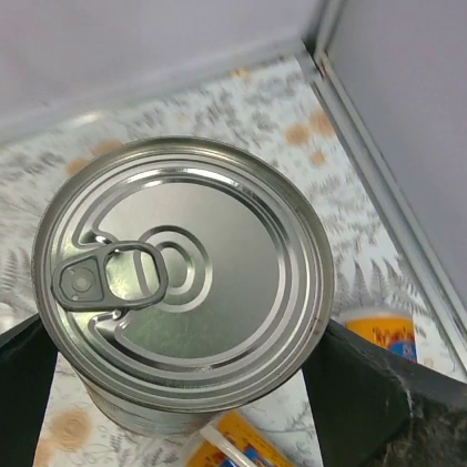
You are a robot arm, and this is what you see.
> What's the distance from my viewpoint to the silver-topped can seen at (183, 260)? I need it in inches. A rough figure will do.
5
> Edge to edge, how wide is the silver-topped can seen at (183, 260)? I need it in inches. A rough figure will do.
3
